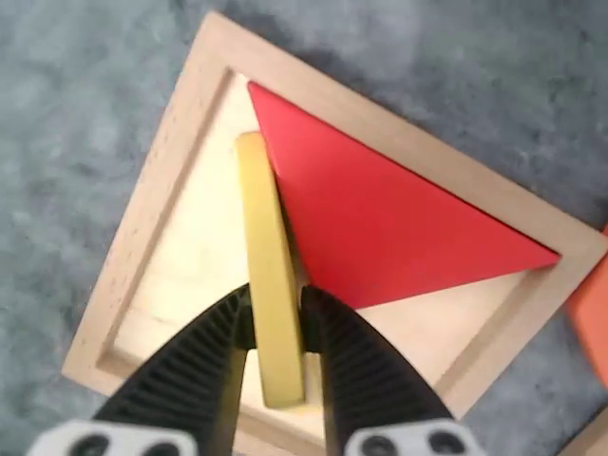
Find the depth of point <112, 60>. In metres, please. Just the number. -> 0.113
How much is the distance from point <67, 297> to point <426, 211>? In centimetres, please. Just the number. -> 11.7
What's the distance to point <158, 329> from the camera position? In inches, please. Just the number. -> 5.8
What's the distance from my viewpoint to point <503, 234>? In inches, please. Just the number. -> 4.7
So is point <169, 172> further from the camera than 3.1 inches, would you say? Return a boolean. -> True
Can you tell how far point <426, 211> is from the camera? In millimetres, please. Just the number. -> 119
